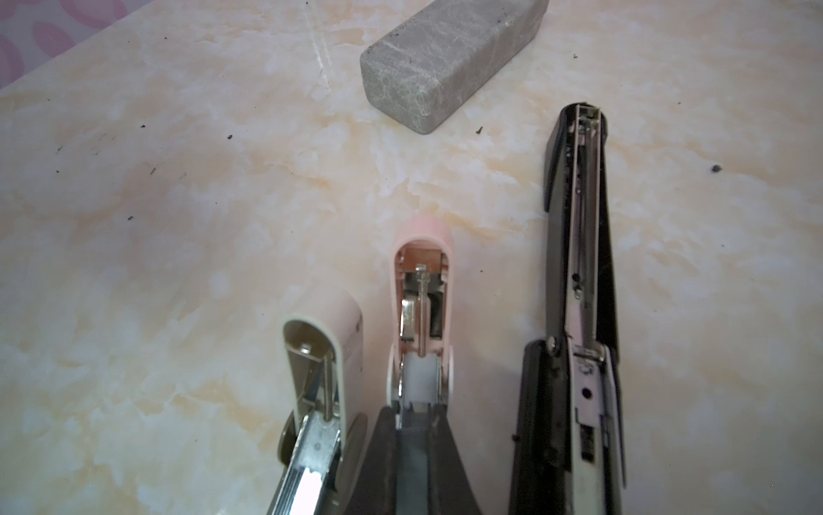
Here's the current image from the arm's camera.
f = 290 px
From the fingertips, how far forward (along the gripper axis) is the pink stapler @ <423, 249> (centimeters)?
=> 2.5 cm along the approach axis.
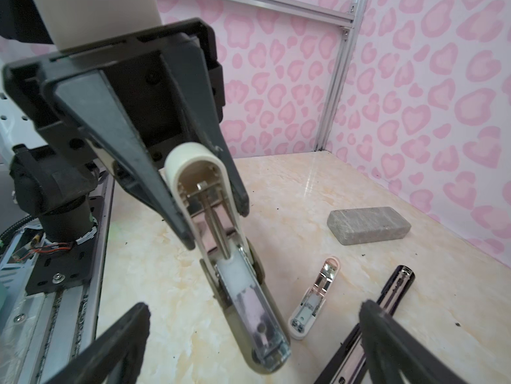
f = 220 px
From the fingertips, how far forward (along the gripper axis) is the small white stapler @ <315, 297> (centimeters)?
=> 15.0 cm along the approach axis.
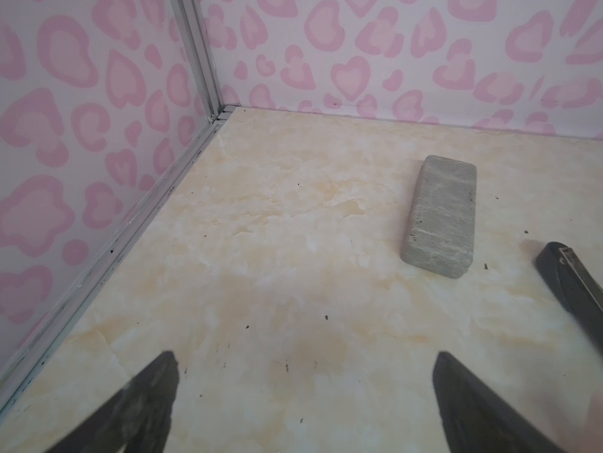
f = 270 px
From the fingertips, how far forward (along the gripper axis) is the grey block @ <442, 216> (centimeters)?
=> 20.8 cm along the approach axis.
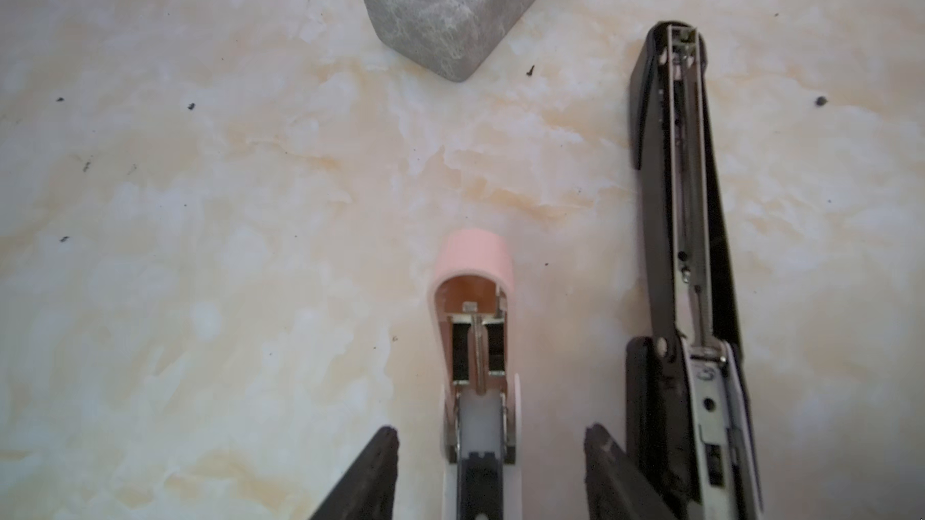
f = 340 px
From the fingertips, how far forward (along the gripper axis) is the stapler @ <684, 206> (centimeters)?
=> 6.1 cm along the approach axis.
